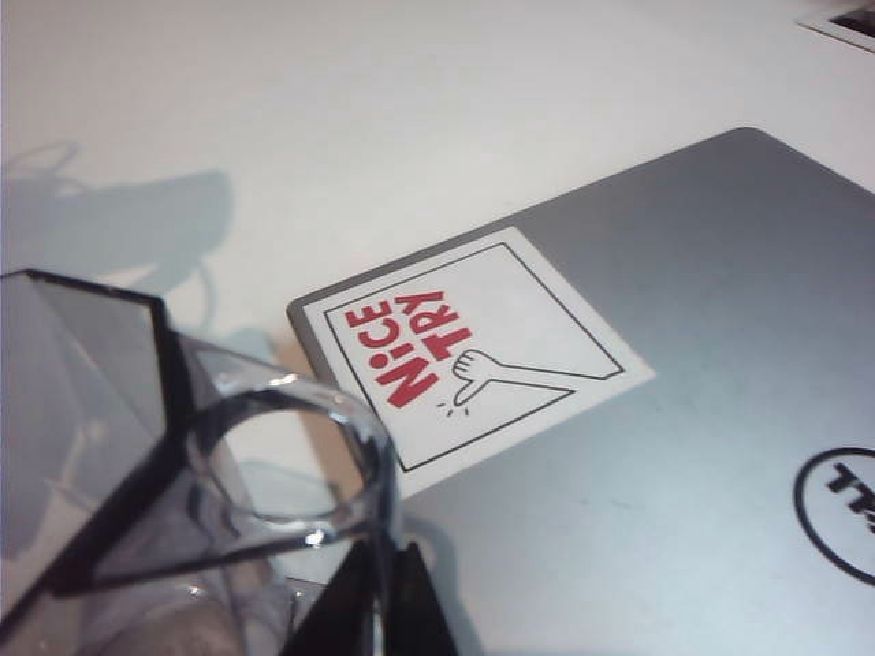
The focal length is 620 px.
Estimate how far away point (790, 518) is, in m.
0.163
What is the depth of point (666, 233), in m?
0.242
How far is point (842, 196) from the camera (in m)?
0.248
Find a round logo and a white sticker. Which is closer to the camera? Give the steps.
Round logo: at (834, 492), depth ≈ 16.6 cm
White sticker: at (472, 347), depth ≈ 21.2 cm
Depths: 16.6 < 21.2
Answer: round logo
